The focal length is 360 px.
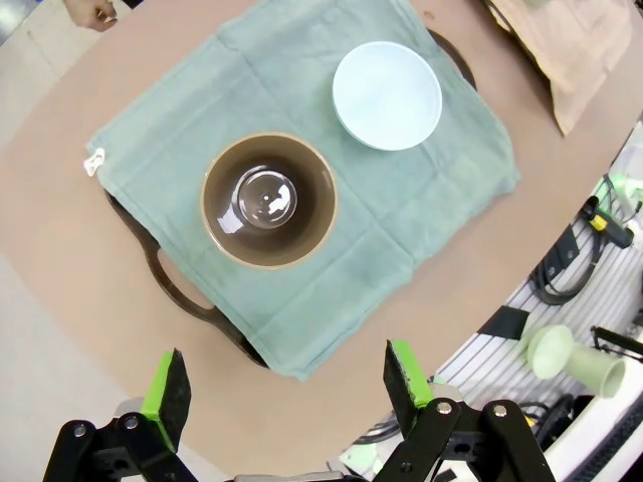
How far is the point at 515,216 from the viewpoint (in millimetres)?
434

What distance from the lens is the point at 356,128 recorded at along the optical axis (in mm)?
331

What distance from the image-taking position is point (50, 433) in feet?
3.767

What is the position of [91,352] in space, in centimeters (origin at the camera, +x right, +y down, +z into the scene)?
(-26.8, 12.6, 37.2)

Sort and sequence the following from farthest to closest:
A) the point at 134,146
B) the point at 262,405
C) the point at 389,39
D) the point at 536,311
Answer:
1. the point at 536,311
2. the point at 262,405
3. the point at 389,39
4. the point at 134,146

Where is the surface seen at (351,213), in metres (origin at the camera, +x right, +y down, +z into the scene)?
(0.040, -0.038, 0.393)

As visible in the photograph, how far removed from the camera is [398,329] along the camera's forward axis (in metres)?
0.428

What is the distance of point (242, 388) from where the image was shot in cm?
40.8

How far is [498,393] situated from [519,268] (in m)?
0.347

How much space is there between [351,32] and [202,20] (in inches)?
6.69

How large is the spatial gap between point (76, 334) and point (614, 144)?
2.790 ft

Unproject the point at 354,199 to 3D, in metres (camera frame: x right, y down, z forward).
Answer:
(0.044, -0.054, 0.391)

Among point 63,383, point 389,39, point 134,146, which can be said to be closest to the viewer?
point 134,146

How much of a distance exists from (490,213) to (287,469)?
1.422ft

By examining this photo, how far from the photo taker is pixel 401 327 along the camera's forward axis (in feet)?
1.405

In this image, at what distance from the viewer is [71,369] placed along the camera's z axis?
3.718 feet

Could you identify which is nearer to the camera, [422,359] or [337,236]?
[337,236]

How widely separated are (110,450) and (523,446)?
11.4cm

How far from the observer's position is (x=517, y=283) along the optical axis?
1.471 ft

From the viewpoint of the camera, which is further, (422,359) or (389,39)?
(422,359)

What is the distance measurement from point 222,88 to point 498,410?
0.365 metres

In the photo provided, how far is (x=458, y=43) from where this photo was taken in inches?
15.40

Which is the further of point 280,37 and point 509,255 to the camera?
point 509,255
